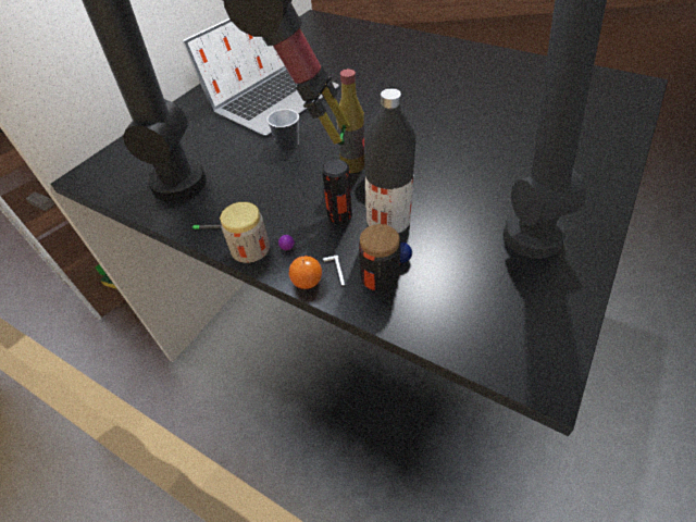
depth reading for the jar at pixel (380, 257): 78 cm
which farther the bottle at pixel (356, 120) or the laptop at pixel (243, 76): the laptop
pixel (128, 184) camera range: 110 cm
